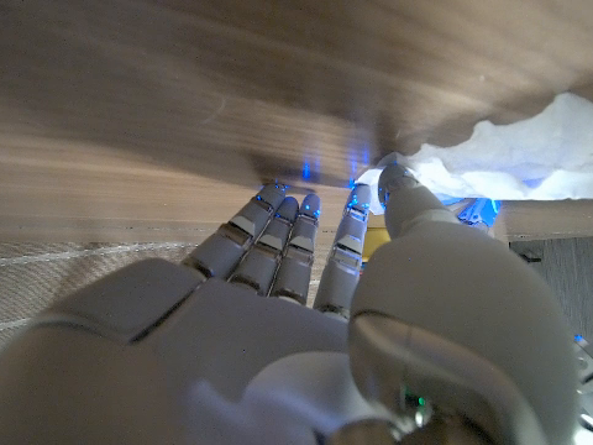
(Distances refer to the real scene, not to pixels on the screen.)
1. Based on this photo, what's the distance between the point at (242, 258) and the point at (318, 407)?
6.1 cm
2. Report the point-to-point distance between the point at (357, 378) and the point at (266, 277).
5.5 cm
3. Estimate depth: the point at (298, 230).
12.4 cm
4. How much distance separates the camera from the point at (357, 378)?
5.5 cm
